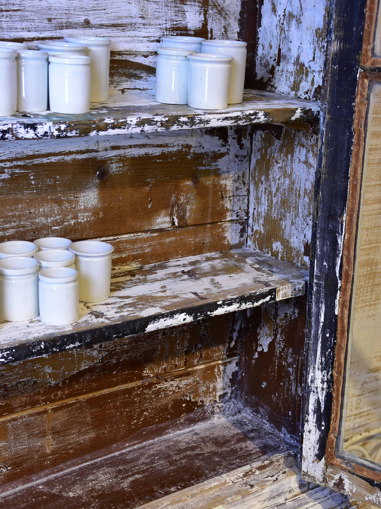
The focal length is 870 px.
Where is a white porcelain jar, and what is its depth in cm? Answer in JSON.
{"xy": [97, 64], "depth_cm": 156.4}
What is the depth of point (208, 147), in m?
1.880
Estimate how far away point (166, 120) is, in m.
1.518
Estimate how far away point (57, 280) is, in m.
1.499
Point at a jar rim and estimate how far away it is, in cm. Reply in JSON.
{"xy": [91, 248], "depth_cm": 168.2}
